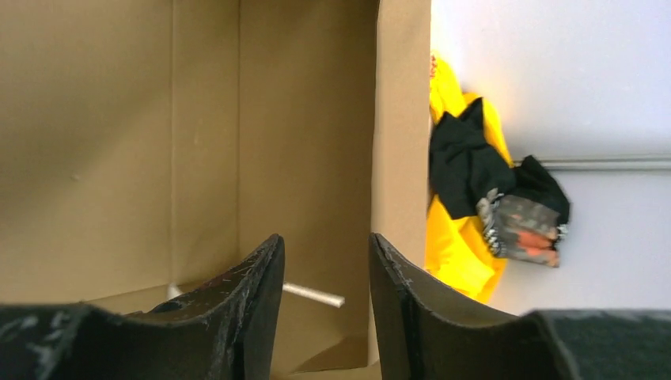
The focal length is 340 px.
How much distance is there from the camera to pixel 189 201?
275mm

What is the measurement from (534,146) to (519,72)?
204 millimetres

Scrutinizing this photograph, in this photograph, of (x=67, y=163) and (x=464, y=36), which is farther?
(x=464, y=36)

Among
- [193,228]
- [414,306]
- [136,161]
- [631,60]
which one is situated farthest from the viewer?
[631,60]

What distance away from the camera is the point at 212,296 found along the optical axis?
3.15 inches

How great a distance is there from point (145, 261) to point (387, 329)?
216mm

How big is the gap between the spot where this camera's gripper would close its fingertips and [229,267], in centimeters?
18.6

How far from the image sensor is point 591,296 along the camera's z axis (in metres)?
0.608

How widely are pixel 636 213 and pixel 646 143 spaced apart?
0.135 metres

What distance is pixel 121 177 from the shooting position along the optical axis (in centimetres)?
23.6

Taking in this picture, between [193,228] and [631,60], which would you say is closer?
[193,228]

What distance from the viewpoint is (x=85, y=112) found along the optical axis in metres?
0.217

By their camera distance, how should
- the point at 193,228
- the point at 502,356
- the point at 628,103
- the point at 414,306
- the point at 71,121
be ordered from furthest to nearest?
the point at 628,103 > the point at 193,228 > the point at 71,121 > the point at 414,306 > the point at 502,356

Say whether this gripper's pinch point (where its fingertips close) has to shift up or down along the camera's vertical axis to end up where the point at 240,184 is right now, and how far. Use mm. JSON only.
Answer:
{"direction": "up", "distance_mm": 28}

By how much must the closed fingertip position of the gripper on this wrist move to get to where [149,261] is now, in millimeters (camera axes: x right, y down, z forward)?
(-135, 31, 106)

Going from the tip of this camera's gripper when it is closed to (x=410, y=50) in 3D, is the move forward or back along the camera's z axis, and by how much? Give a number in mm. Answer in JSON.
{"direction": "forward", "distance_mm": 24}

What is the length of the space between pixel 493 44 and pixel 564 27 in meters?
0.109

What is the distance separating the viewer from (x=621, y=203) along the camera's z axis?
2.218 feet

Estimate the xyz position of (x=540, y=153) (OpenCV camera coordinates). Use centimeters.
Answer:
(46.9, -8.9, 77.6)

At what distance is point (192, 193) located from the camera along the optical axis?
277 mm

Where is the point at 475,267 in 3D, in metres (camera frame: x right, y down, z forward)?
(0.218, 0.117, 0.529)

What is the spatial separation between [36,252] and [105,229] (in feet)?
0.125

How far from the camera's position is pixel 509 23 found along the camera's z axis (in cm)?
57.3

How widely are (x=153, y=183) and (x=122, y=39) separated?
10.0 centimetres

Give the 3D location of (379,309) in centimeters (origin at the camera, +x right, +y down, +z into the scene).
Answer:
(1.5, 4.1, 11.9)

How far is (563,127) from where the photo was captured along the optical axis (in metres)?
0.693

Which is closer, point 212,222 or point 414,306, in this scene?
point 414,306
